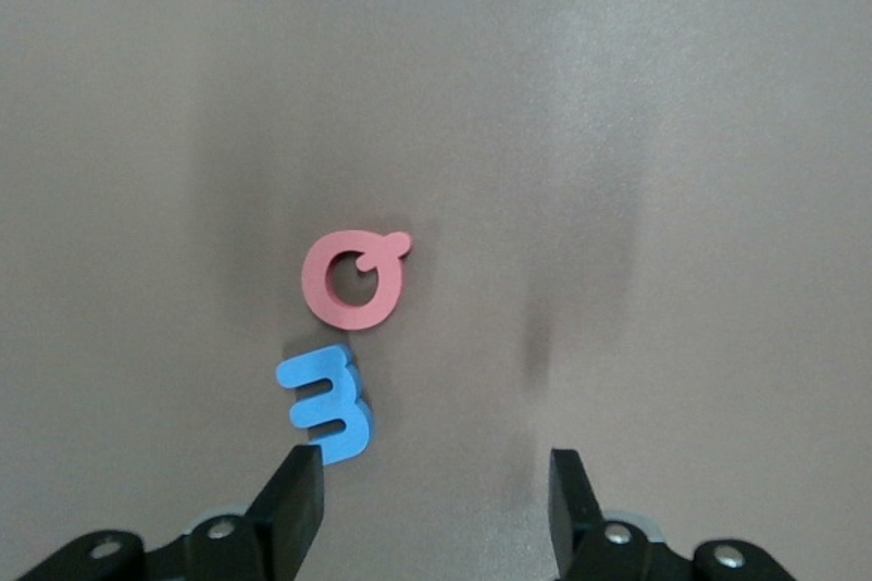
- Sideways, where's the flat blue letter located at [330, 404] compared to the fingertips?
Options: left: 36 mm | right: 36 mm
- left: 36 mm
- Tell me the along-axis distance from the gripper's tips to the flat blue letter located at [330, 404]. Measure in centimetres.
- 2.5 cm
